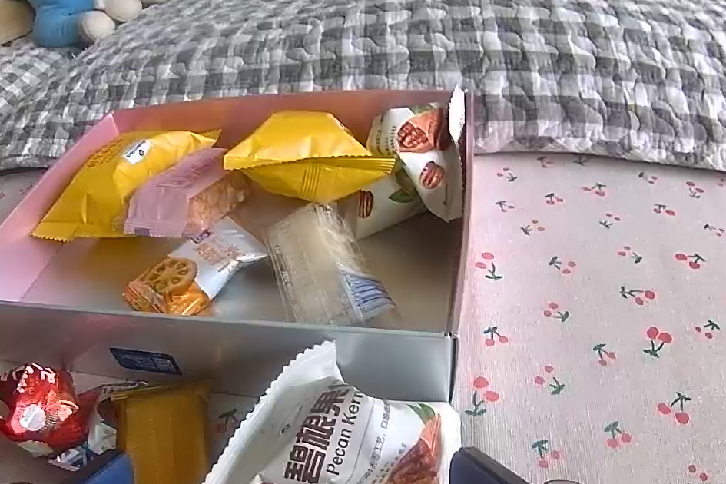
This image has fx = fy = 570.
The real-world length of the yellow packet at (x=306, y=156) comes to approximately 69 millimetres.
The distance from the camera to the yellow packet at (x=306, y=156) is 250 millimetres.
